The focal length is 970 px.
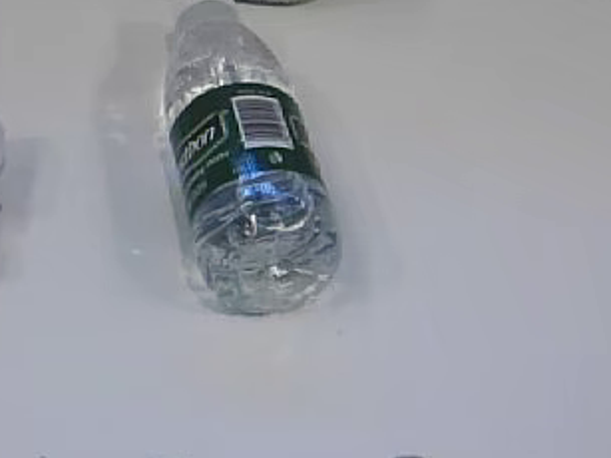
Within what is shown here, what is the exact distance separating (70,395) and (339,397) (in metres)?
0.105

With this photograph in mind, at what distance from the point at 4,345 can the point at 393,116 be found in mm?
232

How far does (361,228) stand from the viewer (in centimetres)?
45.4

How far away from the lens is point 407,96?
1.714 feet

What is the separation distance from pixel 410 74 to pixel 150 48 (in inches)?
5.51

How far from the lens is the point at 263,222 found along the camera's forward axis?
1.236 ft

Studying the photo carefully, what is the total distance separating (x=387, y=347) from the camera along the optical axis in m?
0.409

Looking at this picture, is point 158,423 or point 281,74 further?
point 281,74

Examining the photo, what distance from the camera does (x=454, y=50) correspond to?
1.818 feet

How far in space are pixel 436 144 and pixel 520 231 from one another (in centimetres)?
6.6

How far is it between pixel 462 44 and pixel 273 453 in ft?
0.942

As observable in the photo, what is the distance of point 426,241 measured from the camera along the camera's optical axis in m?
0.454

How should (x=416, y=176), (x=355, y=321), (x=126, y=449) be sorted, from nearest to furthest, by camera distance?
(x=126, y=449), (x=355, y=321), (x=416, y=176)

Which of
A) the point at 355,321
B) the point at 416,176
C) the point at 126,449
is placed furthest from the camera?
the point at 416,176

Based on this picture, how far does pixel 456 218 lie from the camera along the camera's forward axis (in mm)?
467

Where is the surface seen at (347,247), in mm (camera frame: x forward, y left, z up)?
(444, -19, -9)

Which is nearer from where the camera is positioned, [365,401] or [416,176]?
[365,401]

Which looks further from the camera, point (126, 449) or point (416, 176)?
point (416, 176)

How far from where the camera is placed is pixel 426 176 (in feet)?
1.587

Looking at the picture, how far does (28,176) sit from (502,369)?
22.8 cm

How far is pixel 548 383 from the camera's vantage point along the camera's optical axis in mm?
408

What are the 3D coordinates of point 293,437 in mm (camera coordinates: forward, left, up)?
(374, 5, -81)

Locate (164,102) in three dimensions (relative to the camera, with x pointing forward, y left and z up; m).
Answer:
(0.492, 0.071, 0.063)
